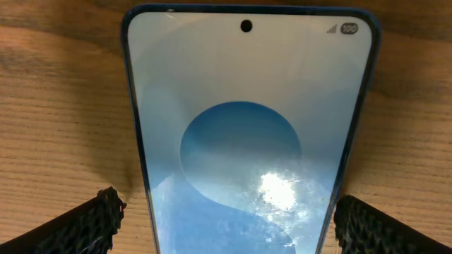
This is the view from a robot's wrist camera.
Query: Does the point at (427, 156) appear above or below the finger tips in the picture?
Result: In the picture, the point at (427, 156) is above the finger tips.
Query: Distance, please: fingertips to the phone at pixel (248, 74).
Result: The Euclidean distance from the gripper fingertips to the phone at pixel (248, 74) is 56 millimetres.
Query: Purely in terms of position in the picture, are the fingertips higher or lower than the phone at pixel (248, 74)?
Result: In the picture, the fingertips appear lower than the phone at pixel (248, 74).
